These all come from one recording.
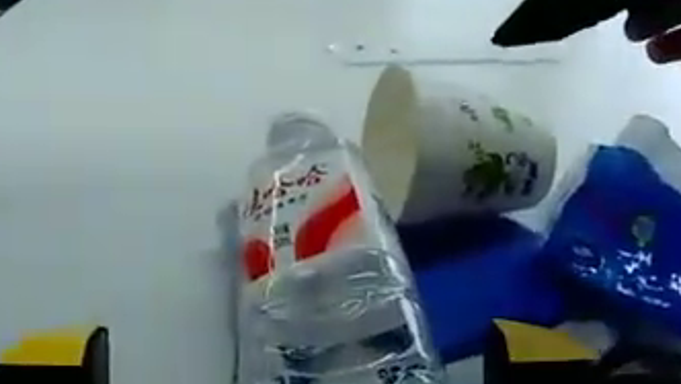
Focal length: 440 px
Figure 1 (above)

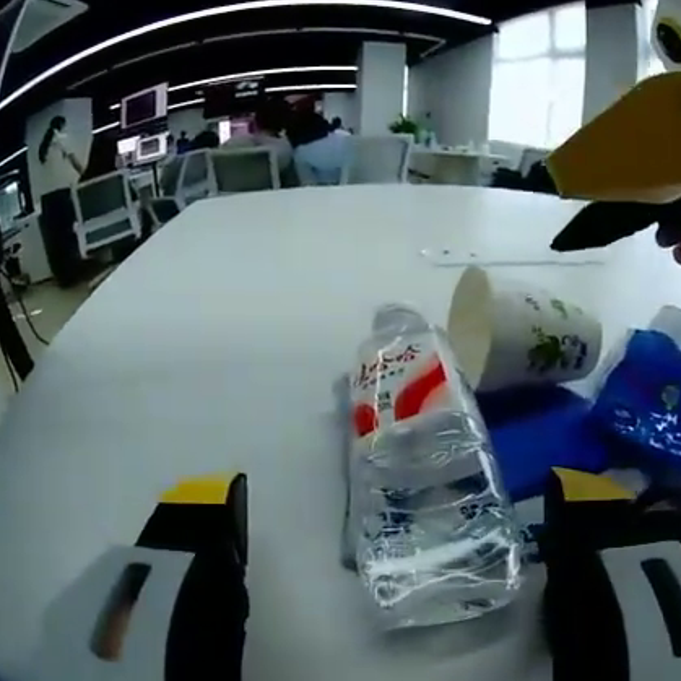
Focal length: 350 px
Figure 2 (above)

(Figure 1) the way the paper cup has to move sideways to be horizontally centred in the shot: left.
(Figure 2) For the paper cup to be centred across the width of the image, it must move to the left.
